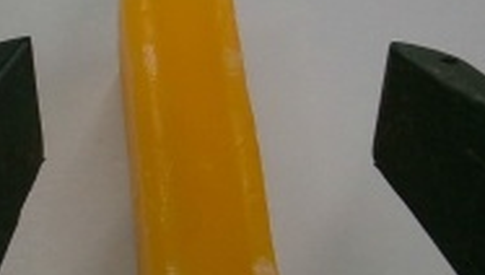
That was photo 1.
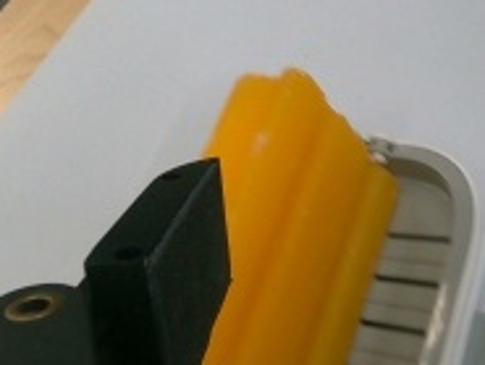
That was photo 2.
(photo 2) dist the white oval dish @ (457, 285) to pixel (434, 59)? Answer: About 5.2 in.
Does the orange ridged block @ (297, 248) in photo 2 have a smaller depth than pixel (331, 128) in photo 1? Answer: Yes.
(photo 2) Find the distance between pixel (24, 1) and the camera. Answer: About 14.0 in.
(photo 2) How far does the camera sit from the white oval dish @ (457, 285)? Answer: About 7.2 in.
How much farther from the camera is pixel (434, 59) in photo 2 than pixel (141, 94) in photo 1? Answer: 5.4 in.
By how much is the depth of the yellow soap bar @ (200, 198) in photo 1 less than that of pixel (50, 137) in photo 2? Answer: 6.4 in.
